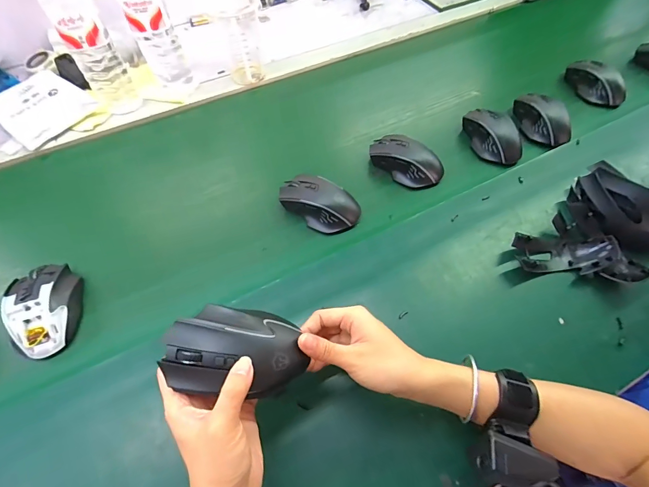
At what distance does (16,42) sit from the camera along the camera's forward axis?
2.264ft

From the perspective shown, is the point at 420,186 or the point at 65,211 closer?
the point at 420,186

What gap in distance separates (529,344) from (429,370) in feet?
0.515

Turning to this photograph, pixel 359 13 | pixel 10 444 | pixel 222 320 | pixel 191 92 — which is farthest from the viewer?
pixel 359 13

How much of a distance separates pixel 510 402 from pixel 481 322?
0.117 meters

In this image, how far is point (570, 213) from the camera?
450 mm

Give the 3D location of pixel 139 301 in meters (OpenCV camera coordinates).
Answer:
(-0.225, 0.072, 0.425)

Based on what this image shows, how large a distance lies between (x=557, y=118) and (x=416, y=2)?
482 mm

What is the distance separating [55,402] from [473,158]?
2.126ft

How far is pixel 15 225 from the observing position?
66.1cm

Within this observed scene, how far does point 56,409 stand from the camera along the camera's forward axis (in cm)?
36.8

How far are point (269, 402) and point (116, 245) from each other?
63.2 cm

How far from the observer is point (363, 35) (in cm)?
76.4

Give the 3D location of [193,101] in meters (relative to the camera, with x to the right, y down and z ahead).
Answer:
(-0.235, -0.254, 0.639)

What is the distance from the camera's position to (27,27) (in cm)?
68.7

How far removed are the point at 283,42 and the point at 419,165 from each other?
460 mm

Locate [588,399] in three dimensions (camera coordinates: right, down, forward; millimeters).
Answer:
(236, 140, 292)

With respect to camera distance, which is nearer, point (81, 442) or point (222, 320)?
point (222, 320)

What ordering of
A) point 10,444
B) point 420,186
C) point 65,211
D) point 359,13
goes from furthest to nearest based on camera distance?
point 359,13, point 65,211, point 420,186, point 10,444

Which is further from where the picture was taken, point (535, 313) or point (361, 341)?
point (535, 313)

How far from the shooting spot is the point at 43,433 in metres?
0.357

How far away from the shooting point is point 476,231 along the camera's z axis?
1.508ft

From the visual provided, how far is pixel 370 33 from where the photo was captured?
0.775m
